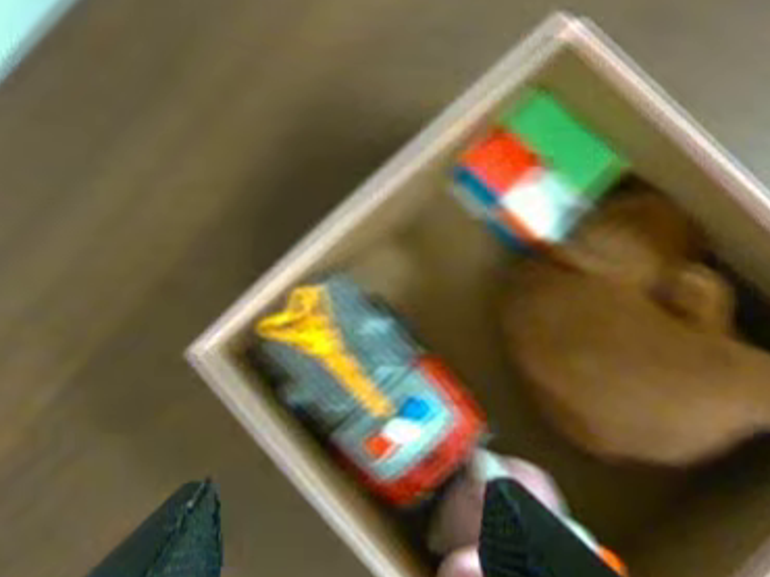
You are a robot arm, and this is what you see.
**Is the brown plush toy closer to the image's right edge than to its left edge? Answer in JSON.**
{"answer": "yes"}

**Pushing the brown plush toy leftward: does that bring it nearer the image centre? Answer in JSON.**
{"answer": "yes"}

